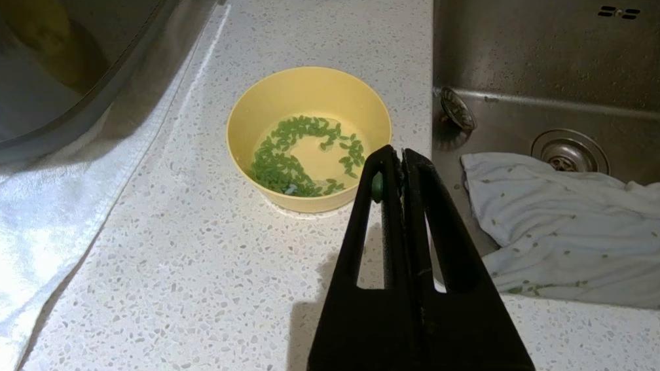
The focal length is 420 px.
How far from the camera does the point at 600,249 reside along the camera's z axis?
481 mm

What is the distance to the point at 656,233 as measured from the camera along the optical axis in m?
0.490

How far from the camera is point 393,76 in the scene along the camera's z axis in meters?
0.368

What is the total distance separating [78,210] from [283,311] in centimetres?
16.7

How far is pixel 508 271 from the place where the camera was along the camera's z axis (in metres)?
0.461

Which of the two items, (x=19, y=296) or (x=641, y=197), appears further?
(x=641, y=197)

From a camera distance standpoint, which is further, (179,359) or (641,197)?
(641,197)

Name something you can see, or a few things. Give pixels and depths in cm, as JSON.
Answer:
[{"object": "worktop", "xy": [213, 285], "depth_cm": 28.6}, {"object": "bowl", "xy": [310, 138], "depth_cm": 32.9}, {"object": "sink", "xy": [580, 76], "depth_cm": 54.3}, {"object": "crumpled white cloth", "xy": [600, 233], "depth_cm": 48.8}]

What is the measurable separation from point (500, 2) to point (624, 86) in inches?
9.04

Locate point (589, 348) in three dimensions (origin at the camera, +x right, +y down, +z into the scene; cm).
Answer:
(17.3, 10.8, 26.7)

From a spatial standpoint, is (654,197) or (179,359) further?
(654,197)

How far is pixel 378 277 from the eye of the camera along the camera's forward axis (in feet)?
0.935

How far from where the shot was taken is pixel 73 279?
0.291 m

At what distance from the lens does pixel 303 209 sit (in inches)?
11.55

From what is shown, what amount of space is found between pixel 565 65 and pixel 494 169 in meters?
0.170

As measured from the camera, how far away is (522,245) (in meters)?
0.474

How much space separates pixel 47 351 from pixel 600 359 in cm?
34.9

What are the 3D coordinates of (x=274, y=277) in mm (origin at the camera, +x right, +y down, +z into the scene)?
(-37, 61, 288)
